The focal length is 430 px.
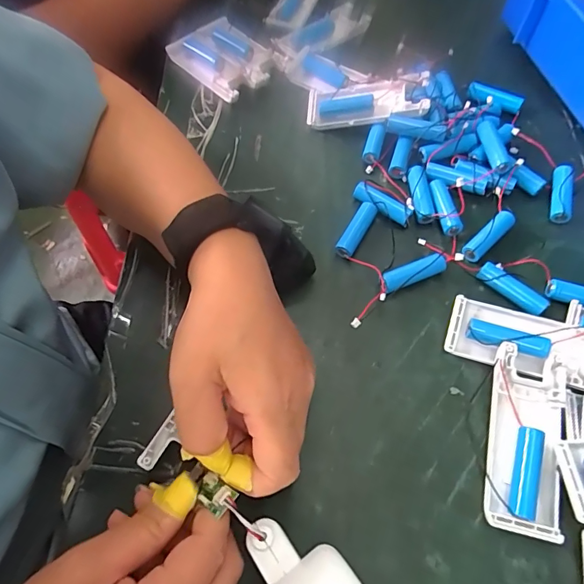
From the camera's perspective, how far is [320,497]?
9.86 inches

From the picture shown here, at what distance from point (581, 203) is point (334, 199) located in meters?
0.20

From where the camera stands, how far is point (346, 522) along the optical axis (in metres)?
0.24

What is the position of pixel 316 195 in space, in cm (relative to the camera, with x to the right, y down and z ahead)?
(2.1, -8.0, 35.6)

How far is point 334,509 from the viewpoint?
0.25m

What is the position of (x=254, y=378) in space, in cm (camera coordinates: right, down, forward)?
(-1.8, 4.2, 20.6)

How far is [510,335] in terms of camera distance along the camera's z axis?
275mm

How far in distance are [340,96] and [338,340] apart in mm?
231

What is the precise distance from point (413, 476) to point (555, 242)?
0.696 ft

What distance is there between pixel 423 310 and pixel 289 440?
147 millimetres

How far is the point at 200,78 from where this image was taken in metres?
0.42

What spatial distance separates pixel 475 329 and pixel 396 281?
0.202ft

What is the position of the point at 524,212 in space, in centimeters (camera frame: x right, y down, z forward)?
(18.7, -6.4, 34.3)

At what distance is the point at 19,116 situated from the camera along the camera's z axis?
0.24 m

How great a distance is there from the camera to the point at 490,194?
0.35 meters

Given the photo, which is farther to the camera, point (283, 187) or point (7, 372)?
point (283, 187)

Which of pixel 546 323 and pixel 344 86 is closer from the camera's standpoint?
pixel 546 323

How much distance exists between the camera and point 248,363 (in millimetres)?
207

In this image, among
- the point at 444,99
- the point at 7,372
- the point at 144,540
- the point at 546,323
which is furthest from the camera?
the point at 444,99

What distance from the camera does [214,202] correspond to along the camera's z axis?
0.25 meters

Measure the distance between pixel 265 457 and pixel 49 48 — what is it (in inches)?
10.78

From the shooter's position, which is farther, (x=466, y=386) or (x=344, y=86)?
(x=344, y=86)

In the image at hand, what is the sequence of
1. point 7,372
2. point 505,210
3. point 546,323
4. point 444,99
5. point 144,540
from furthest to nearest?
point 444,99 > point 505,210 > point 546,323 > point 7,372 > point 144,540
